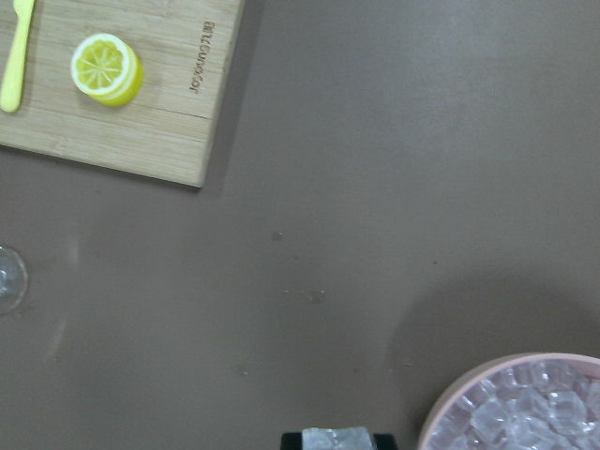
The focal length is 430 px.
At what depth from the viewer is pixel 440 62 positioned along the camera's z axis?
0.406 m

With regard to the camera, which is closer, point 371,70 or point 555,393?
point 555,393

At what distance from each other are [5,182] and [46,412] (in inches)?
9.26

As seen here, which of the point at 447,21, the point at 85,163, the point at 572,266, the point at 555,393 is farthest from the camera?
the point at 85,163

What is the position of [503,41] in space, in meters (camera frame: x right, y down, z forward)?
(0.188, -0.169, 0.401)

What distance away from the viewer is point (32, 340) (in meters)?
0.429

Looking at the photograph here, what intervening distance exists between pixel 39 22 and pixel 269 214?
0.304 m

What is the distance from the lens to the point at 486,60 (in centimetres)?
40.2

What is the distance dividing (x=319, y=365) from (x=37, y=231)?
0.310 m

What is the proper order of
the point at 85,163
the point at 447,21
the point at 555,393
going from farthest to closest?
the point at 85,163
the point at 447,21
the point at 555,393

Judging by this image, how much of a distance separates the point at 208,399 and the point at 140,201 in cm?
20.2

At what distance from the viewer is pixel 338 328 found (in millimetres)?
398

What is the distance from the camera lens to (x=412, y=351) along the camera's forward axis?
0.390 meters

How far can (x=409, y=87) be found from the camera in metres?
0.408

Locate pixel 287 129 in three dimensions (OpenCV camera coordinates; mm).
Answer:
(-13, -90, 417)

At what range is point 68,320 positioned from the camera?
42.6cm

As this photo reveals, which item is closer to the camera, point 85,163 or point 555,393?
point 555,393

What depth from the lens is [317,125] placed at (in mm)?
414

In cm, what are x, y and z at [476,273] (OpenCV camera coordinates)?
(15.8, 4.5, 38.9)

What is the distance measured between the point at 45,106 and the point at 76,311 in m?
0.205

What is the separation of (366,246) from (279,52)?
0.206 metres

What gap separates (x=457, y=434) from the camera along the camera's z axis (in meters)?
0.325
